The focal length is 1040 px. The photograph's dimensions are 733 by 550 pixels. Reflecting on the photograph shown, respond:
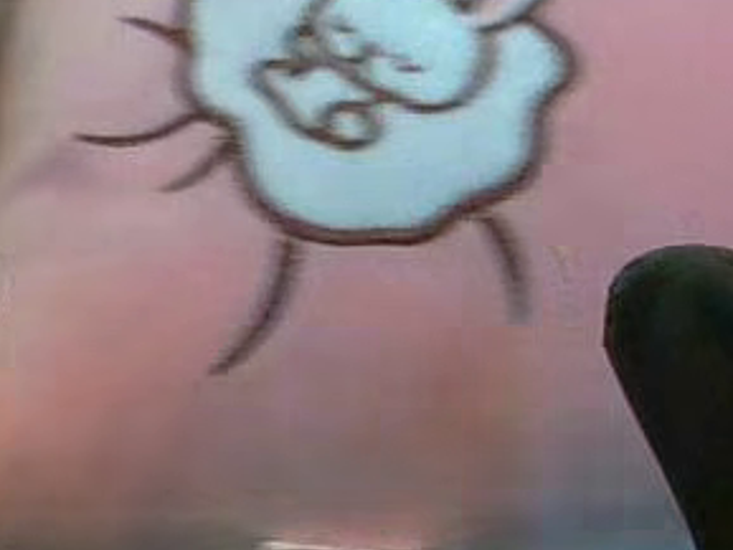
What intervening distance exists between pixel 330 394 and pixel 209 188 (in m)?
0.041

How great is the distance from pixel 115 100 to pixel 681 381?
0.124 metres

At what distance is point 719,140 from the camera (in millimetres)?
183

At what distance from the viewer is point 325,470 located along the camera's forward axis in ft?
0.573

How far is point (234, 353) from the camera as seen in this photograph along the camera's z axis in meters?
0.170

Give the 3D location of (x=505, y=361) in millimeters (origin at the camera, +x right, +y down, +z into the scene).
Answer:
(22, 14, 174)

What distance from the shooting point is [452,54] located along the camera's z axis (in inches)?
7.32

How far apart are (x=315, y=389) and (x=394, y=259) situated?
0.025m

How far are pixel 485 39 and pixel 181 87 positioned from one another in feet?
0.182

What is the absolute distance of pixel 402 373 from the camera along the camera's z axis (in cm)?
17.3

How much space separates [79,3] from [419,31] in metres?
0.069

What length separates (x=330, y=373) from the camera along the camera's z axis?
0.563ft

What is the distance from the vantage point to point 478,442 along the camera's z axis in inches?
6.94

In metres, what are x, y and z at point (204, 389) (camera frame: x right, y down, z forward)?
(-0.027, 0.019, 0.170)

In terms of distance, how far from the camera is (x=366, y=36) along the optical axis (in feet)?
0.616

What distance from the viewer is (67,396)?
0.169 metres

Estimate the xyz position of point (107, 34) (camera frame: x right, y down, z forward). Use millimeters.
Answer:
(-50, -47, 195)

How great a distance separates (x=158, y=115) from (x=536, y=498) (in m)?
0.093
